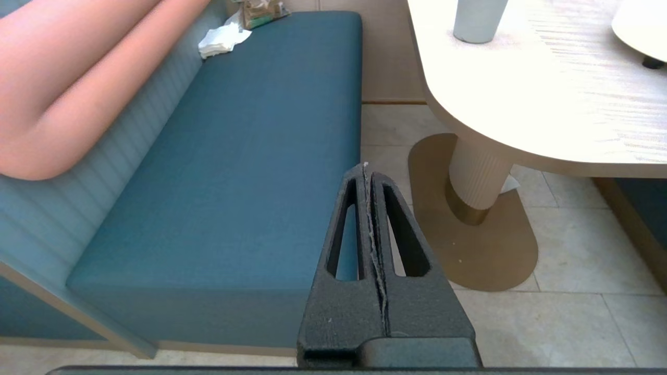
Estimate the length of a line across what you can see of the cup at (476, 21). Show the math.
True span ≈ 6.0 cm
Edges: (455, 21), (499, 21)
Span in pixels = 499 − 455 = 44 px
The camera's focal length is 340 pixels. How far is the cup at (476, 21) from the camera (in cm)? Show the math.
Depth = focal length × true span ÷ span in pixels = 340 × 6.0 ÷ 44 = 46.4 cm
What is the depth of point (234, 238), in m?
0.59
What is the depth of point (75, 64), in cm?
52.9
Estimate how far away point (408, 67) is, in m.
1.49
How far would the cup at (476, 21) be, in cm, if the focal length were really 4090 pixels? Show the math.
Depth = focal length × true span ÷ span in pixels = 4090 × 6.0 ÷ 44 = 557.7 cm
